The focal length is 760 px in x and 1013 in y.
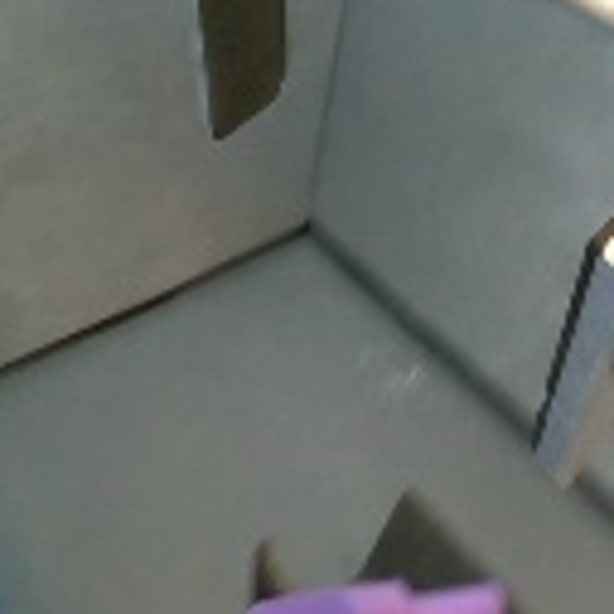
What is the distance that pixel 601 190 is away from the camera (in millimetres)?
484

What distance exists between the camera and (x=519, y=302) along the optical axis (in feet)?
1.599

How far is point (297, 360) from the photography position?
491 mm

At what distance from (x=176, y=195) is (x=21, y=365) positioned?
131 millimetres

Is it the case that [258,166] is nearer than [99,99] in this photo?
No

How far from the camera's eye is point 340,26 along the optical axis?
61.6 centimetres

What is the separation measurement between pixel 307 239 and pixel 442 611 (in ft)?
1.082

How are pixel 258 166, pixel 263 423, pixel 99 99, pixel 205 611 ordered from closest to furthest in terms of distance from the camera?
pixel 205 611 → pixel 263 423 → pixel 99 99 → pixel 258 166

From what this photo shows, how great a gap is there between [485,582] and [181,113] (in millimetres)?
313

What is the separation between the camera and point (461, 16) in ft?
1.860

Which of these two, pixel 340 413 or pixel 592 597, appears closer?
pixel 592 597

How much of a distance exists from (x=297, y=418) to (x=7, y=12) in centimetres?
24.9

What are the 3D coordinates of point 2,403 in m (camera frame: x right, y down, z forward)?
(-0.172, 0.041, 0.432)

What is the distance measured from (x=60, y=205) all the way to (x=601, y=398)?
41.1cm

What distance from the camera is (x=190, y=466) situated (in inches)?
16.56

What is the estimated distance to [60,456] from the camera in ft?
1.356

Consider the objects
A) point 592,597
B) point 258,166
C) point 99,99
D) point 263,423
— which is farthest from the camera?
point 258,166

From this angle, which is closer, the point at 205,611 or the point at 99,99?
the point at 205,611

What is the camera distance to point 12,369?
1.475ft

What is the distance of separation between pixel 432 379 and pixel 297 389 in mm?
91

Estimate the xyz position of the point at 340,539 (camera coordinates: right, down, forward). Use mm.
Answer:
(18, 94, 401)

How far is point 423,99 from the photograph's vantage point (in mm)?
563

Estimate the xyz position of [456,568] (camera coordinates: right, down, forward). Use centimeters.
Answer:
(7.2, 9.4, 35.4)
